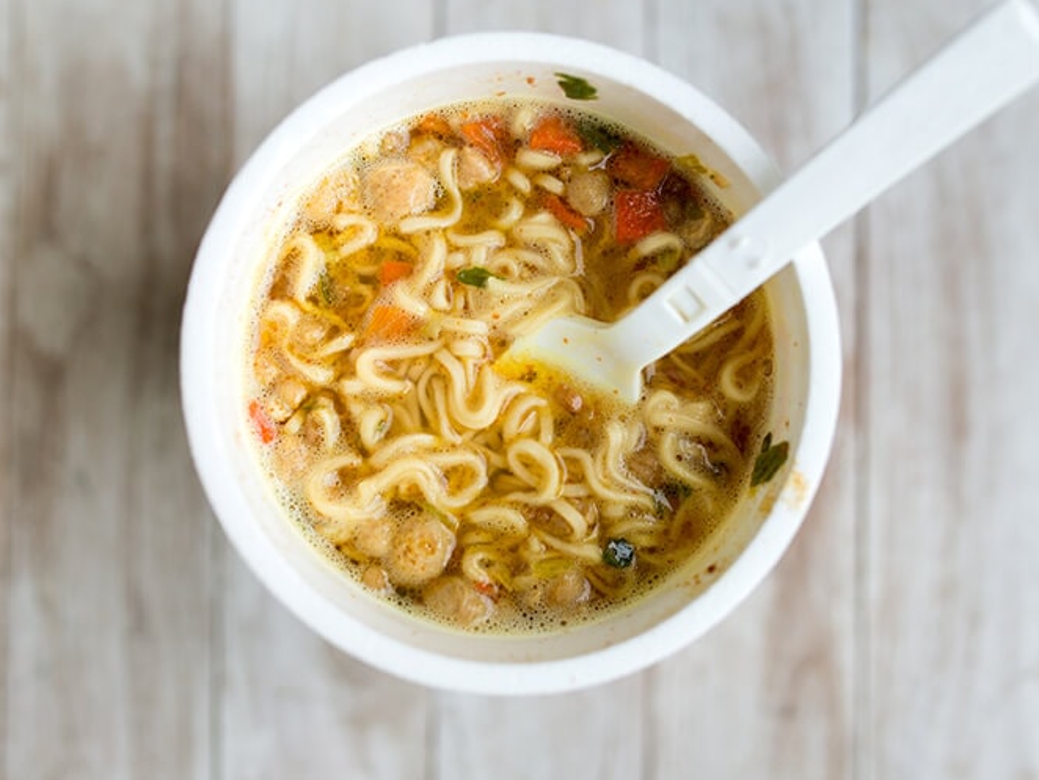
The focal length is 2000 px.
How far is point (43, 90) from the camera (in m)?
0.364
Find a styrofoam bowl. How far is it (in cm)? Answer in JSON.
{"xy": [237, 302], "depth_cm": 31.4}
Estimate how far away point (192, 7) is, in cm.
36.5
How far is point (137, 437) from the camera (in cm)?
36.2
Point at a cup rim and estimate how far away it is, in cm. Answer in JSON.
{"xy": [217, 437], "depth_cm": 30.2}
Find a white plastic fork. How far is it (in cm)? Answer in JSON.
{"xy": [813, 196], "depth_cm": 27.8}
